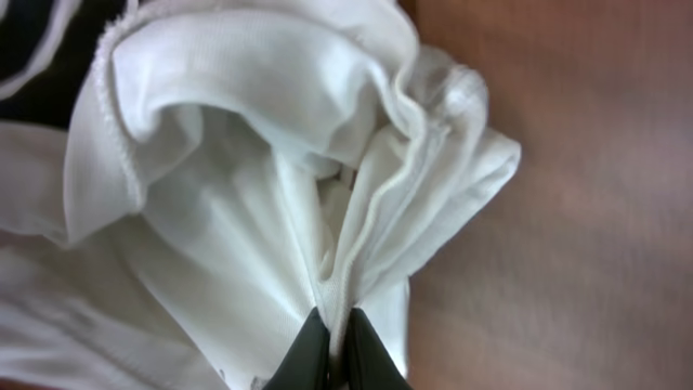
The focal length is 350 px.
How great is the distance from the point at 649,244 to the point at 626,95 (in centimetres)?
7.6

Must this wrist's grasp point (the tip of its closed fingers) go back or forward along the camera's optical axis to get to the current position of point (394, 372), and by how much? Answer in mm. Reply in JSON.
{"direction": "back", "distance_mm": 35}

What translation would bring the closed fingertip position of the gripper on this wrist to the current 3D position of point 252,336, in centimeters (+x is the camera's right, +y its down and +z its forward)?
(-4.6, 3.9, 8.6)

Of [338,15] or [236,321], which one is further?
[236,321]

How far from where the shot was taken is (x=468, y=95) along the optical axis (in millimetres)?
133

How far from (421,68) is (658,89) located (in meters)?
0.10

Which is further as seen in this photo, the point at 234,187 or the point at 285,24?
the point at 234,187

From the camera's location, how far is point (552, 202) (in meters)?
0.17

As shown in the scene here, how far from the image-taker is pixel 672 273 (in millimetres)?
172

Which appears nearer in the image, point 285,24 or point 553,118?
point 285,24

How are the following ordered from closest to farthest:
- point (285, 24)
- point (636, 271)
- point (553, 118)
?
1. point (285, 24)
2. point (553, 118)
3. point (636, 271)

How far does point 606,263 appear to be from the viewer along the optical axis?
175 mm

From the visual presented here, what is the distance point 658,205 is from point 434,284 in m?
0.11

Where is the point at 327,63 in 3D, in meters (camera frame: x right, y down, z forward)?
(-0.006, -0.050, 0.134)

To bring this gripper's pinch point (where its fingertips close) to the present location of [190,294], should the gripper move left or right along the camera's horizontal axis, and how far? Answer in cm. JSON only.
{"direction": "left", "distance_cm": 7.9}

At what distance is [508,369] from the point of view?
8.37 inches

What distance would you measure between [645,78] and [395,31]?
0.342ft

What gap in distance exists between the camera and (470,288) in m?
0.19

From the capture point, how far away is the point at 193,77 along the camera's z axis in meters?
0.13

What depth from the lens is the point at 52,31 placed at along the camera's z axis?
162 millimetres

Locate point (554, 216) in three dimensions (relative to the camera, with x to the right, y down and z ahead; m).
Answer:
(0.103, 0.011, 0.169)

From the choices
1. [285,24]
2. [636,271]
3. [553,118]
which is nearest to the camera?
[285,24]

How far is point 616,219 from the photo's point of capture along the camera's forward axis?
0.17m

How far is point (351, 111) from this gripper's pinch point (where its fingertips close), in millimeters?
81

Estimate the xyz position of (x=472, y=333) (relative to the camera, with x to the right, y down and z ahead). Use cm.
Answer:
(7.6, 8.2, 20.5)

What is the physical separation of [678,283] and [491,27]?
0.16m

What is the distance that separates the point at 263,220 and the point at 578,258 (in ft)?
0.52
